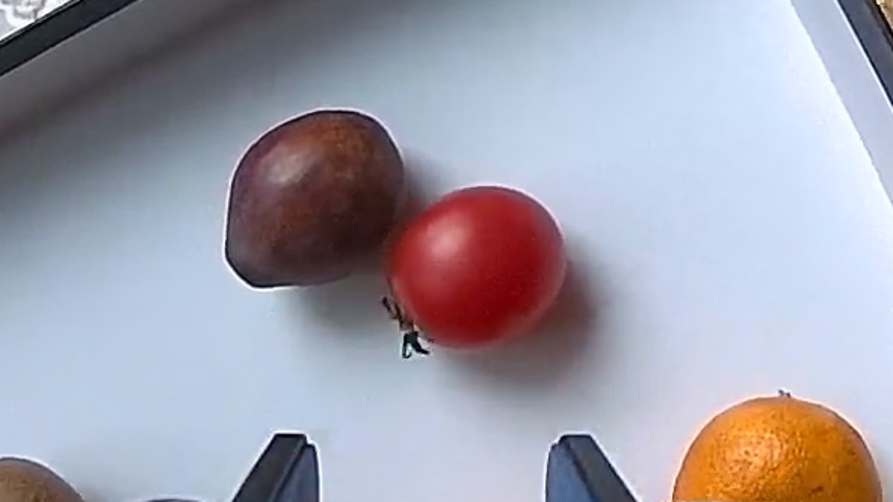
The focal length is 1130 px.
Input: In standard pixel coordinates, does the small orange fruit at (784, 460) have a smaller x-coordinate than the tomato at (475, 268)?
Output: no
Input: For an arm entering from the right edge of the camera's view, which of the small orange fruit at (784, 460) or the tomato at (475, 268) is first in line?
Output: the small orange fruit
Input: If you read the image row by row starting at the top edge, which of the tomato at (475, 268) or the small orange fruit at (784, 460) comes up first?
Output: the tomato
